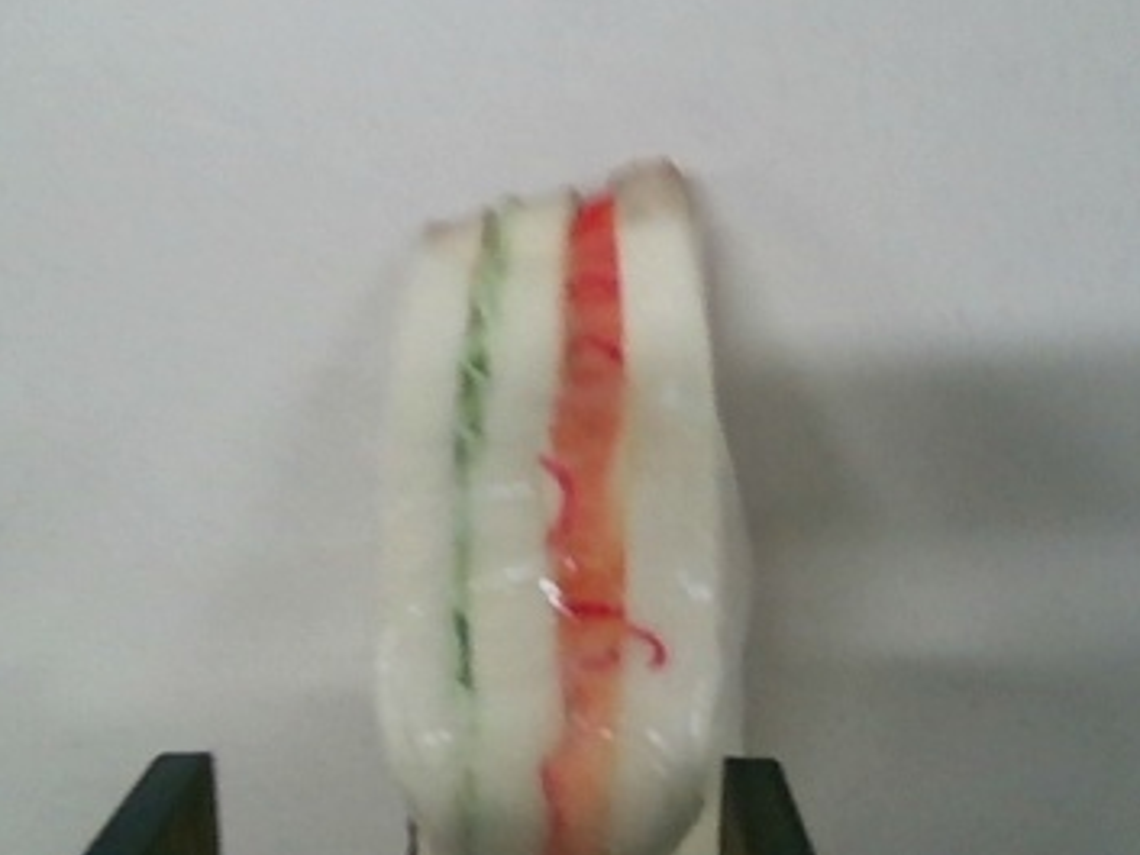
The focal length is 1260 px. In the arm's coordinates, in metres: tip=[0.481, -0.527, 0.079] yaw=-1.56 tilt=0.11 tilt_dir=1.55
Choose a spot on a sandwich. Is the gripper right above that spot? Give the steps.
Sandwich: pixel (560, 646)
Going straight down, the gripper lands at: (474, 804)
Error right in the picture ≈ 0.011 m
Error up in the picture ≈ 0.022 m
Picture right, in the arm's axes = (cos(yaw), sin(yaw)) = (cos(-1.56), sin(-1.56)) = (0.011, -1.000)
Picture up, in the arm's axes = (-sin(yaw), cos(yaw)) = (1.000, 0.011)
Move = error right × picture right + error up × picture up = 0.011 × (0.011, -1.000) + 0.022 × (1.000, 0.011) = (0.022, -0.011) m
New position = tip + move = (0.481, -0.527) + (0.022, -0.011) = (0.503, -0.538) m
Length of the move = √(0.022² + (-0.011)²) = 0.025 m
Lined up (within 0.02 m)? 0.025 ≥ 0.02, so no
